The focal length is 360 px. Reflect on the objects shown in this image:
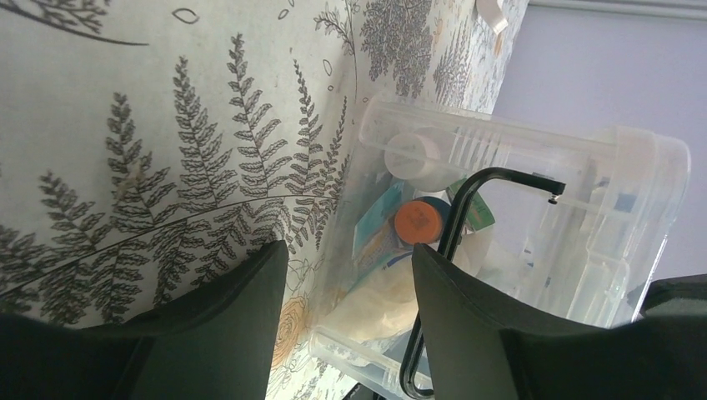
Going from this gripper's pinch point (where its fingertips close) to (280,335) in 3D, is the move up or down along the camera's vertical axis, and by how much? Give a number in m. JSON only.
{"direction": "down", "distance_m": 0.047}

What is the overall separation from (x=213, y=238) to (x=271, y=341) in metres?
0.040

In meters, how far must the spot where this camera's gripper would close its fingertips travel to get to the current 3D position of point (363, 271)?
0.045

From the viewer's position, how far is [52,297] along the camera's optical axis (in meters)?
0.076

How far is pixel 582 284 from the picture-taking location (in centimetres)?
12.4

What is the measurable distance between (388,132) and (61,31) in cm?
13.6

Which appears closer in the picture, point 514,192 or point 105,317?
point 105,317

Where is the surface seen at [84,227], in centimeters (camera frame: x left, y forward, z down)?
(5.9, 7.7, 0.5)

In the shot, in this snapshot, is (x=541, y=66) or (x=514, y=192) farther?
(x=541, y=66)

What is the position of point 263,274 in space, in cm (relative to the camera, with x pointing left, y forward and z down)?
(2.8, 11.0, 2.2)

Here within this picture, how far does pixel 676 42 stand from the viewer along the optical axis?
2.313 ft

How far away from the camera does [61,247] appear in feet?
0.243

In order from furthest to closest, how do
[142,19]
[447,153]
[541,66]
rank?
[541,66] → [447,153] → [142,19]

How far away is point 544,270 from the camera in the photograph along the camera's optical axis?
132 mm

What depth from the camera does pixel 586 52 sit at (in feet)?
2.496

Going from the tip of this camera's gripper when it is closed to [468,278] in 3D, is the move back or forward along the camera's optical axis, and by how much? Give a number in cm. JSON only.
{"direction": "back", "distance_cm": 4.7}

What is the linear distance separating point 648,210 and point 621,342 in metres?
0.101

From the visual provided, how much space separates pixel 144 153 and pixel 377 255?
4.95 inches

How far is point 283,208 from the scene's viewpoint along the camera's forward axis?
14.6 cm

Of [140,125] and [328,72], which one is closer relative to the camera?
[140,125]

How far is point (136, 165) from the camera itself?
0.083m

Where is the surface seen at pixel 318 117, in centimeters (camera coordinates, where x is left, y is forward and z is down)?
(1.5, 14.9, -3.6)

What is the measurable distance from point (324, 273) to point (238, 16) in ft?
0.466

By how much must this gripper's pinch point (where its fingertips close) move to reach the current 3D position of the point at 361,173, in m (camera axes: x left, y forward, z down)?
(-0.005, 0.044, -0.035)

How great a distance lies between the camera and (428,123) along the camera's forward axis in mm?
166

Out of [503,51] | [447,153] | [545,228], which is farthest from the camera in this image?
[503,51]

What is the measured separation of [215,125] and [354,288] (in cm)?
12.1
